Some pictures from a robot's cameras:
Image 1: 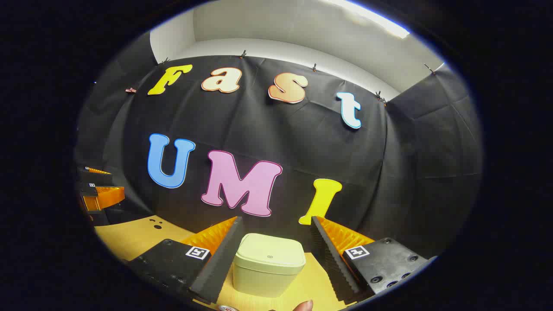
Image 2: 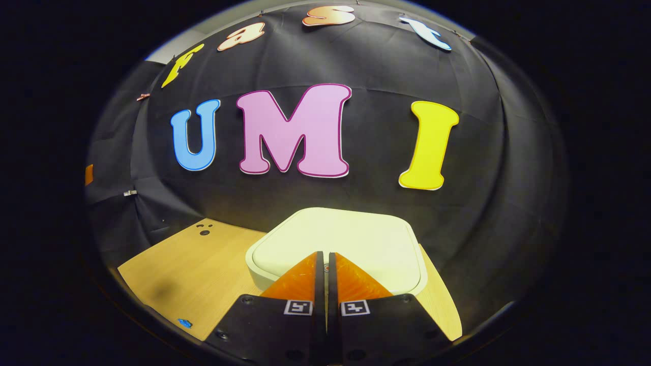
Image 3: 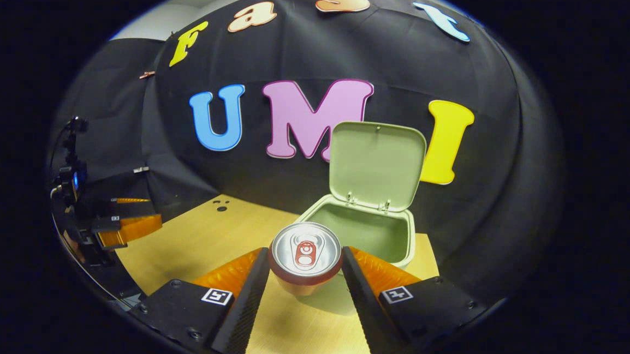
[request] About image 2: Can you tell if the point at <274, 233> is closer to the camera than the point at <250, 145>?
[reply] Yes
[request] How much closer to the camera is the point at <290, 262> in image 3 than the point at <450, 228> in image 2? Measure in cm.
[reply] 35.7 cm
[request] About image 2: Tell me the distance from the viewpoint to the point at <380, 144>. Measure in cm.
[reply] 39.6 cm
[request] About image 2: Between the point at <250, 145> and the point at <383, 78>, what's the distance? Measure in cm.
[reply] 44.5 cm
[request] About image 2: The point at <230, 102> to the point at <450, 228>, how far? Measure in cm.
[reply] 93.6 cm
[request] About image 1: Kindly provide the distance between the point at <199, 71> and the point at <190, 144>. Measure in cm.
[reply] 50.5 cm
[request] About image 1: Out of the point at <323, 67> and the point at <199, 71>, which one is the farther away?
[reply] The point at <323, 67>
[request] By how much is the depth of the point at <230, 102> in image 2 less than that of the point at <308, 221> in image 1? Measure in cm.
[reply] 23.7 cm
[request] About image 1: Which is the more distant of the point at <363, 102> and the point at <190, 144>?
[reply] The point at <363, 102>
